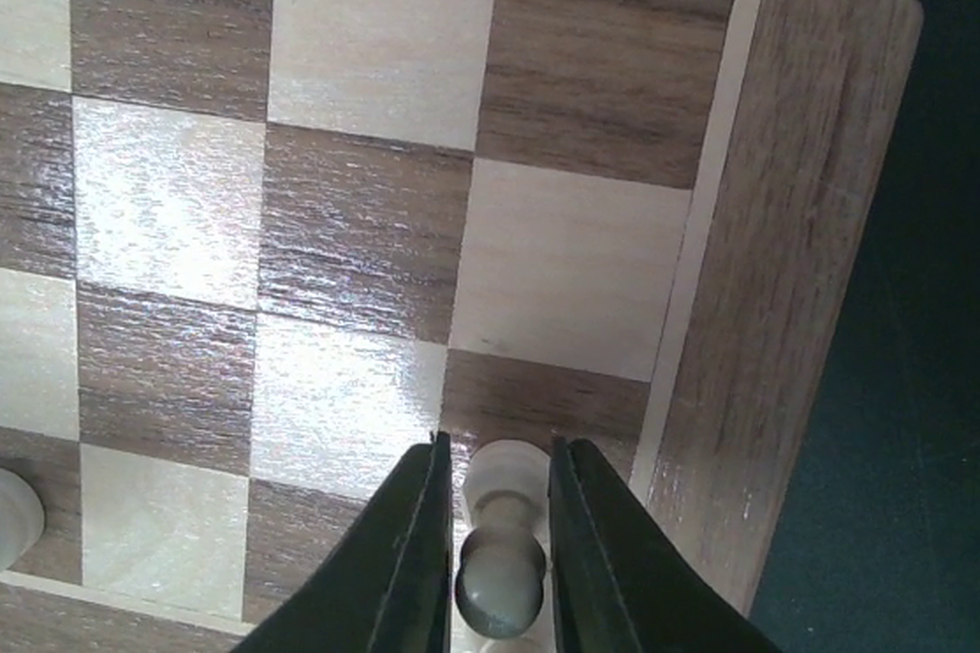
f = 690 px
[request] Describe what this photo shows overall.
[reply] A gripper is over the corner of a wooden board with light and dark squares, and a pale piece with a rounded top is between its fingers. Parts of other pale pieces show at the left and bottom edges. Bright light reflects off some squares, and a dark surface lies beyond the board on the right.
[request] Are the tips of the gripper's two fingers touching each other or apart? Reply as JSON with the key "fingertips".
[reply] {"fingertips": "apart"}
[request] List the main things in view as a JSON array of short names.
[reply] ["checkered wooden board", "pale game pieces", "black gripper fingers", "dark surface"]
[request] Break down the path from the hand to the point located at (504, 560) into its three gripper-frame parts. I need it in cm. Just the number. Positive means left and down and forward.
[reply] (0.0, 0.1, -1.3)
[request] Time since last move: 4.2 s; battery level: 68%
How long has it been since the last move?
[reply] 4.2 s
